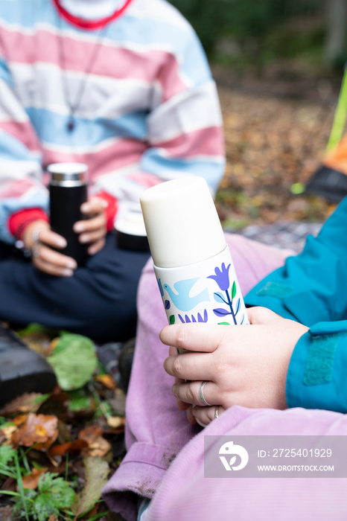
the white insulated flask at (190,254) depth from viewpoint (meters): 0.667
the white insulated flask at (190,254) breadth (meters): 0.065
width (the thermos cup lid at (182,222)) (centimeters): 7.4
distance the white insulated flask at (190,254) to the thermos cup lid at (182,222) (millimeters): 30
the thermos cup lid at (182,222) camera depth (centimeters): 65.9
